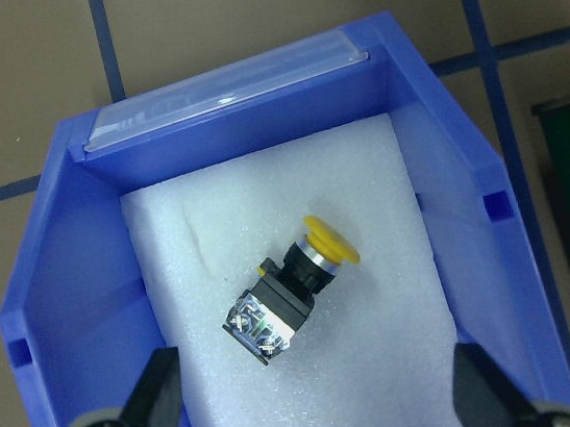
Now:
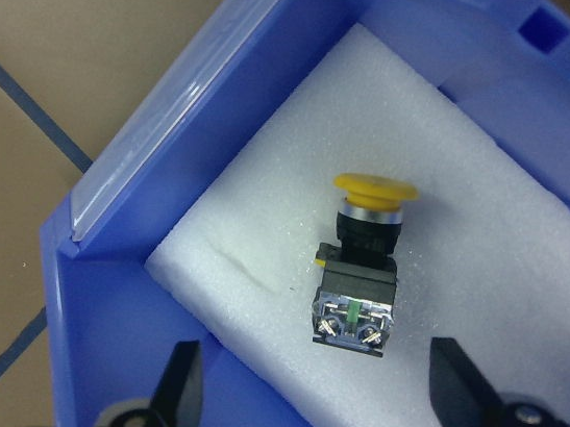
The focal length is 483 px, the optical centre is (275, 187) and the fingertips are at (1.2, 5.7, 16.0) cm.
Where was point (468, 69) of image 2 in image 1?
[441, 196]
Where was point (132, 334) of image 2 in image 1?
[87, 245]
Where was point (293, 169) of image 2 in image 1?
[279, 191]
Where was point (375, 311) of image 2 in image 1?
[280, 329]
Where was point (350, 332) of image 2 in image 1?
[253, 335]
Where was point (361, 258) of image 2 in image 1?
[292, 285]
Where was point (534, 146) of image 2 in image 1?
[457, 274]
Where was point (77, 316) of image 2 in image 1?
[58, 207]
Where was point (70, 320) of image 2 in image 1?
[53, 208]
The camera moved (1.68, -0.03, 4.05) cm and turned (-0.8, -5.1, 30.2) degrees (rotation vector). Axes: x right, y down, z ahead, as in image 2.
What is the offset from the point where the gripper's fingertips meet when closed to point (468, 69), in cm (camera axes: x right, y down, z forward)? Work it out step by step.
In image 1: (441, 196)
Lens distortion: small
With the camera's turn undone = (441, 196) rotated by (0.8, 5.1, -30.2) degrees = (468, 91)
Shift in y = 91 - 69 = 22 px
Pixels from centre = 91 - 187 = -96 px
Depth = (focal length * move down - pixels from centre * move ahead) / shift = (483 * (-0.03) - (-96) * 4.05) / 22 = (-14.49 - (-388.8)) / 22 = 374.31 / 22 = 17.0 cm
Right of the camera = (x - centre x) * depth / focal length = (468 - 275) * 17.0 / 483 = 6.8 cm
Down from the camera = (y - centre y) * depth / focal length = (69 - 187) * 17.0 / 483 = -4.2 cm
Offset = (right, down, depth) - fingertips = (6.8, -4.2, 17.0) - (1.2, 5.7, 16.0) = (5.6, -9.9, 1.0) cm
Would closing now pinch that exact spot? no
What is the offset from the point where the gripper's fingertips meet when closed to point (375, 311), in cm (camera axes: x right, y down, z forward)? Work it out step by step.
In image 1: (280, 329)
Lens distortion: small
With the camera's turn undone = (280, 329) rotated by (0.8, 5.1, -30.2) degrees = (391, 291)
Shift in y = 291 - 311 = -20 px
Pixels from centre = 291 - 187 = 104 px
Depth = (focal length * move down - pixels from centre * move ahead) / shift = (483 * (-0.03) - 104 * 4.05) / (-20) = (-14.49 - 421.2) / (-20) = -435.69 / (-20) = 21.8 cm
Right of the camera = (x - centre x) * depth / focal length = (375 - 275) * 21.8 / 483 = 4.5 cm
Down from the camera = (y - centre y) * depth / focal length = (311 - 187) * 21.8 / 483 = 5.6 cm
Offset = (right, down, depth) - fingertips = (4.5, 5.6, 21.8) - (1.2, 5.7, 16.0) = (3.3, -0.1, 5.8) cm
Would closing now pinch that exact spot? no
